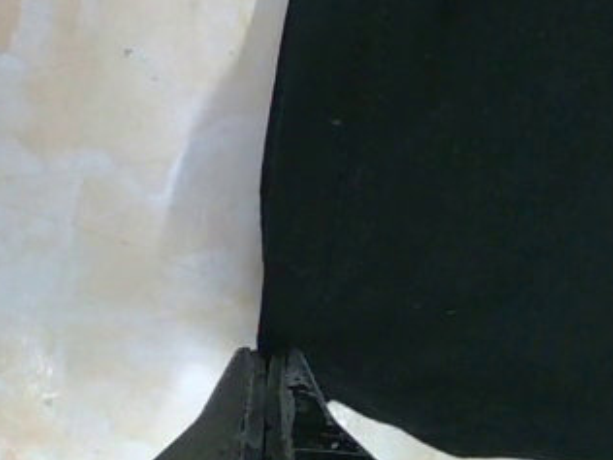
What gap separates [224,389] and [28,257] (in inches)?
2.26

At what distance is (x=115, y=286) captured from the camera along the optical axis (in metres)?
0.16

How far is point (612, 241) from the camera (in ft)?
0.61

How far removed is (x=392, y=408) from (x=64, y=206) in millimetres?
83

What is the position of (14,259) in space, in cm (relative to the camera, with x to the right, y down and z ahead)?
(-5.6, 0.6, 15.8)

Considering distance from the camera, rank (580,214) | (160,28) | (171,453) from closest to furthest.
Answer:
(171,453) < (160,28) < (580,214)

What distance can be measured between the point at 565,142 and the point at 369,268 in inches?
1.91

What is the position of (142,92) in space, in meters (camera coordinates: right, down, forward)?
(-0.031, -0.025, 0.155)

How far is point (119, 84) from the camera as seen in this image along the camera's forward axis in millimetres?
154

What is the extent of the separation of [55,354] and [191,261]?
0.03 m

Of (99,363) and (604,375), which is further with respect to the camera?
(604,375)

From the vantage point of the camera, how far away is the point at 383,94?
16.5 cm

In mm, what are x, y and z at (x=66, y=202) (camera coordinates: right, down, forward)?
(-46, -5, 157)

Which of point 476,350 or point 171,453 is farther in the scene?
point 476,350

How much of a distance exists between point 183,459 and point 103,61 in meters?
0.08

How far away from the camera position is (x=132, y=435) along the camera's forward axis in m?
0.17

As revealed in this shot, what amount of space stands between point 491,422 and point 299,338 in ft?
0.17

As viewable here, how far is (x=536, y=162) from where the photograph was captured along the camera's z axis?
0.18 metres

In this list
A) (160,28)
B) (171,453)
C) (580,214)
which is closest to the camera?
(171,453)

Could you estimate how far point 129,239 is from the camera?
16.2 cm

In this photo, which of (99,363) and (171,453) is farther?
(99,363)

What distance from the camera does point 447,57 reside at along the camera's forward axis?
16.6 cm

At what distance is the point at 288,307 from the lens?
6.80 inches
